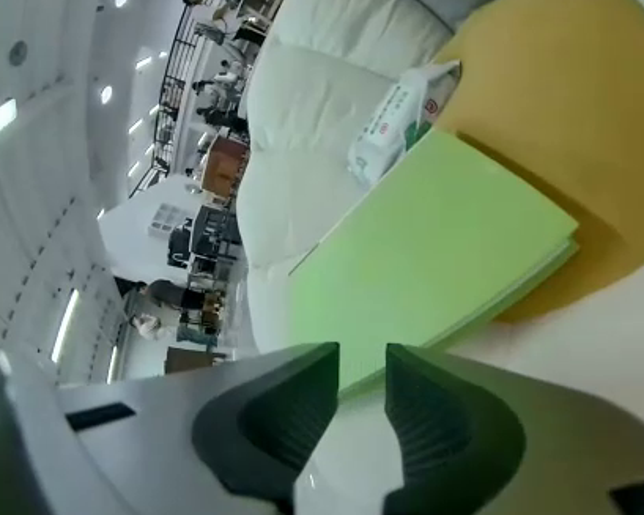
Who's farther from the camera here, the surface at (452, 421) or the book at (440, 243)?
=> The book at (440, 243).
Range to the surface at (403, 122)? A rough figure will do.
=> Around 256 millimetres.
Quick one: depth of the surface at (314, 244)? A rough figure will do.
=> Around 371 millimetres.
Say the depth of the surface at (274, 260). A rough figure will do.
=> Around 415 millimetres.
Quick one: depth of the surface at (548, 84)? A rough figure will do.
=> Around 104 millimetres.
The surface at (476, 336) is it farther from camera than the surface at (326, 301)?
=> No.
